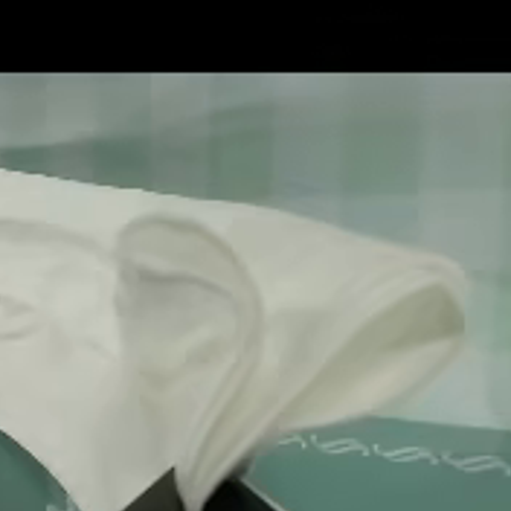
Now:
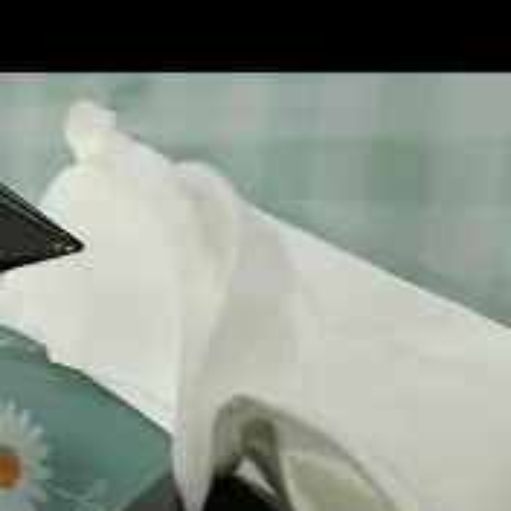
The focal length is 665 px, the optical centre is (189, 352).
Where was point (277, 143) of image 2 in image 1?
[13, 154]
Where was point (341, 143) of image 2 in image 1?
[70, 150]
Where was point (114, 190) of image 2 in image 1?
out of view
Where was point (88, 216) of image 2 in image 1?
out of view
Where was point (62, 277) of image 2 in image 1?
out of view
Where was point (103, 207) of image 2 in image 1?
out of view
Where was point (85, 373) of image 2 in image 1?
out of view
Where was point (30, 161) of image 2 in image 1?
out of view
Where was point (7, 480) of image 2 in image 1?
out of view
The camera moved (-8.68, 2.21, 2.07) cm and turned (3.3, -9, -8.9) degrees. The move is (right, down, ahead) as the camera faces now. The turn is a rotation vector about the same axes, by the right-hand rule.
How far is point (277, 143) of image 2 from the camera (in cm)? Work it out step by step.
In image 1: (13, 154)
Lens distortion: small
Corrected for the turn = (13, 154) rotated by (-3.3, 9, 8.9) degrees = (151, 183)
Disparity in x = 151 − 277 = -126 px
Pixels from centre = 151 − 189 = -38 px
Depth = (focal length × move right − pixels from centre × move ahead) / disparity = (665 × (-8.68) − (-38) × 2.07) / (-126) = (-5772.2 − (-78.66)) / (-126) = -5693.54 / (-126) = 45.2 cm
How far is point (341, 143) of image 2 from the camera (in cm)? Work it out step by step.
In image 1: (70, 150)
Lens distortion: small
Corrected for the turn = (70, 150) rotated by (-3.3, 9, 8.9) degrees = (205, 186)
Disparity in x = 205 − 341 = -136 px
Pixels from centre = 205 − 189 = 16 px
Depth = (focal length × move right − pixels from centre × move ahead) / disparity = (665 × (-8.68) − 16 × 2.07) / (-136) = (-5772.2 − 33.12) / (-136) = -5805.32 / (-136) = 42.7 cm
